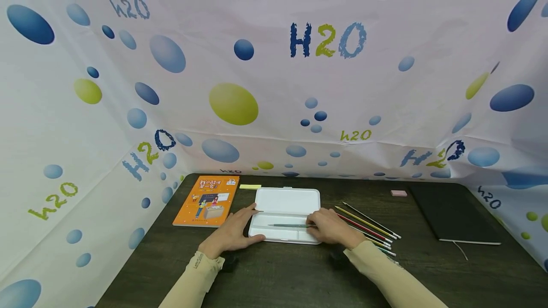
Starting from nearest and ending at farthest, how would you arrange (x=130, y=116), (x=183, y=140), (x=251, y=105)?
1. (x=251, y=105)
2. (x=130, y=116)
3. (x=183, y=140)

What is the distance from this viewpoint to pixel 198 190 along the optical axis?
2.319 feet

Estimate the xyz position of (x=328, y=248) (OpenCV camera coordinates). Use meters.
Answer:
(0.140, 0.273, 0.521)

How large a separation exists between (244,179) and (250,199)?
0.334 ft

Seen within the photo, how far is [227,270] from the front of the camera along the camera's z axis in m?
0.48

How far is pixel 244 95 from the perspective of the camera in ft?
1.51

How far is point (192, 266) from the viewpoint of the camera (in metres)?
0.43

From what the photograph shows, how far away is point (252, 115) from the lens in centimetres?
50.6

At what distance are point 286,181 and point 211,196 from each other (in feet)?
0.88

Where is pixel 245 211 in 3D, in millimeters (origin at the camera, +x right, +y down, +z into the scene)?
(-84, 184, 577)

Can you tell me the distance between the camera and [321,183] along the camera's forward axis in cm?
72.0

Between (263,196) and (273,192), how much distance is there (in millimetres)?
35

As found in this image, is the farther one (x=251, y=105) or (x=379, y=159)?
(x=379, y=159)

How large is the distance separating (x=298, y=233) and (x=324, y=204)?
0.14 meters

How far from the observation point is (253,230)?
57.2 centimetres

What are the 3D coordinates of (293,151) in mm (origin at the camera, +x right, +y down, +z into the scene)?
(54, -7, 592)

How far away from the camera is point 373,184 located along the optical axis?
70.3 cm

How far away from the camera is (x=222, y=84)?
0.45 m

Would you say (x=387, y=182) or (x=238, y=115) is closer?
(x=238, y=115)

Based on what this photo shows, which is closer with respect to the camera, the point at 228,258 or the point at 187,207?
the point at 228,258

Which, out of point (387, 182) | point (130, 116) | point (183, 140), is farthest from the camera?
point (387, 182)

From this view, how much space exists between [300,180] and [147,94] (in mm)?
552

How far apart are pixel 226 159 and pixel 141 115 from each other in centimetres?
28.2
